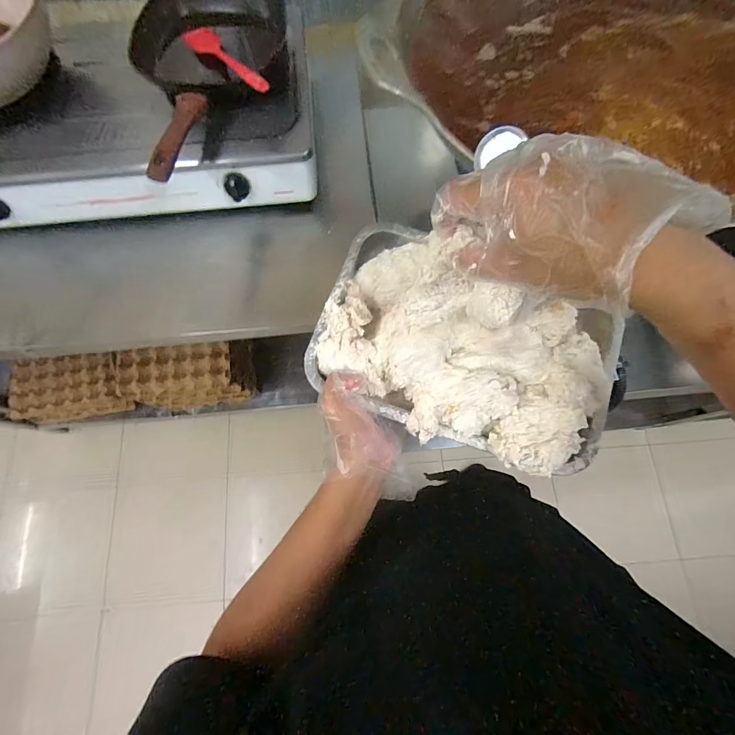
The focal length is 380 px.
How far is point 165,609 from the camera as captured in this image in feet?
4.704

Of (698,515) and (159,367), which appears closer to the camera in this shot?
(159,367)

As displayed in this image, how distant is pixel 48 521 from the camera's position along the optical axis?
4.558 feet

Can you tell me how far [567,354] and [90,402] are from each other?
1.394 metres

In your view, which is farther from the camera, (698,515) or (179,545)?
(179,545)

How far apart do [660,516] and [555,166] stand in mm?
1650

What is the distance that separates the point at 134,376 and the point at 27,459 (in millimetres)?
753

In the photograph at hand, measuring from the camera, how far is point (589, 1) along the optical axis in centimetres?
51.0

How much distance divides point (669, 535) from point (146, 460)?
1.951 m

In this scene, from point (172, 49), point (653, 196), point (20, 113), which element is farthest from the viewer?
point (20, 113)

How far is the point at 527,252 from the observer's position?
223 millimetres

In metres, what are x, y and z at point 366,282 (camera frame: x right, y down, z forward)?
(-0.001, -0.098, 0.435)

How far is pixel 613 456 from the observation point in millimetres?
1477

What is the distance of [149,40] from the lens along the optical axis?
62.3cm

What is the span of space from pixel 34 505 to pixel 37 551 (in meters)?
0.163

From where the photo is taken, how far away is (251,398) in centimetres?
135.9

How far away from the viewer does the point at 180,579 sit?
1.494 meters

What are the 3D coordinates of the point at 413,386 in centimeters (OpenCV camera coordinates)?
(4.8, 2.0, 39.4)

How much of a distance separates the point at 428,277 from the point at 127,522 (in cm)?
155.5

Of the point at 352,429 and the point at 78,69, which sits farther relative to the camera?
the point at 78,69

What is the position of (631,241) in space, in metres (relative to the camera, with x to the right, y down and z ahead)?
(0.135, -0.065, 0.194)

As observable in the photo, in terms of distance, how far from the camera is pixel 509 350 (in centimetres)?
38.8

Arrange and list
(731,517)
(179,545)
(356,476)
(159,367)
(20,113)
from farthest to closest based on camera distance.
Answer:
(179,545) → (731,517) → (159,367) → (20,113) → (356,476)
